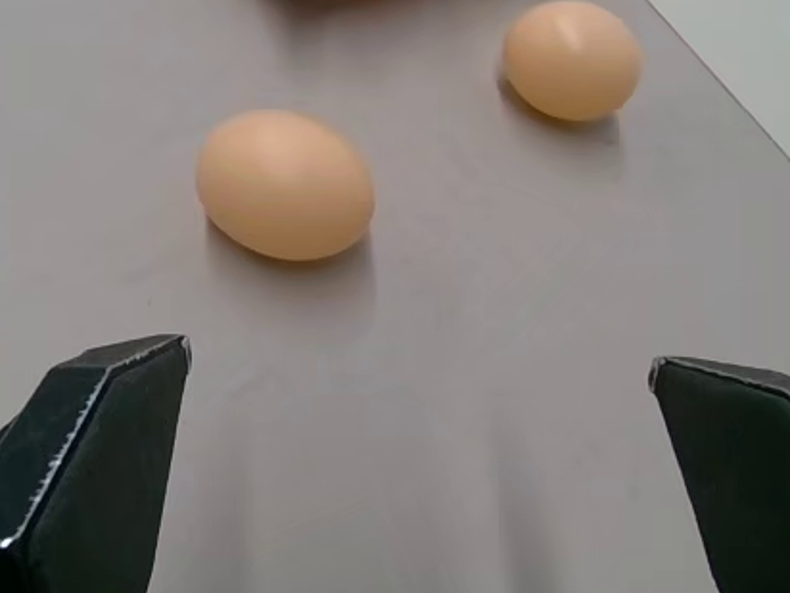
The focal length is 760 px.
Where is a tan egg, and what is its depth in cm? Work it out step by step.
Location: (572, 60)
Opposite edges: (525, 12), (619, 106)
Size in pixels = sqrt((619 - 525)**2 + (106 - 12)**2) = 133 px
Real size ~ 4.5 cm
Distance = focal length * real size / size in pixels = 760 * 4.5 / 133 = 25.7 cm
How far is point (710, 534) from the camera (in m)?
0.090
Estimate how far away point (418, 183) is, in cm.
25.4
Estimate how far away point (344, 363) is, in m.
0.216
